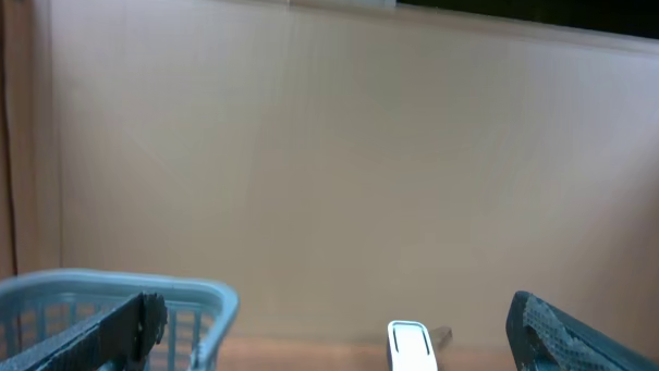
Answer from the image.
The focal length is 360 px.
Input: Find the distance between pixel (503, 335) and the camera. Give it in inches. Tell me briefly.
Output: The camera is separated from pixel (503, 335) by 34.0 in.
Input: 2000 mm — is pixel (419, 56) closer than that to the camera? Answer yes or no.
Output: yes
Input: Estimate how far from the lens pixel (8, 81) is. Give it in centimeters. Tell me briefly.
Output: The range from the camera to pixel (8, 81) is 65.3 cm.
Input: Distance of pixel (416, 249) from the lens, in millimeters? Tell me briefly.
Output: In camera coordinates, pixel (416, 249) has a depth of 832 mm.
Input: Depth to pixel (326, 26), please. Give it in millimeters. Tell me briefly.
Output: Relative to the camera, pixel (326, 26) sits at a depth of 754 mm.
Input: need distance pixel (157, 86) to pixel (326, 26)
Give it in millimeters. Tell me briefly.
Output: Taking depth into account, pixel (157, 86) and pixel (326, 26) are 385 mm apart.
